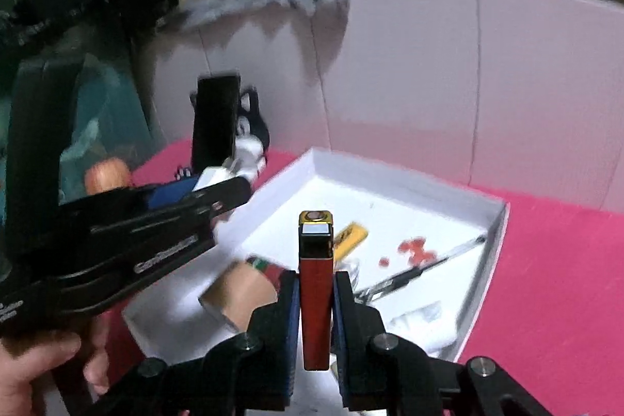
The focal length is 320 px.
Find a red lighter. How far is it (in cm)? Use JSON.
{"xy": [316, 297], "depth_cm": 10.1}
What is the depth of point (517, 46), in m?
0.256
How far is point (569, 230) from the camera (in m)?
0.278
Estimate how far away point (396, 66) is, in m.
0.340
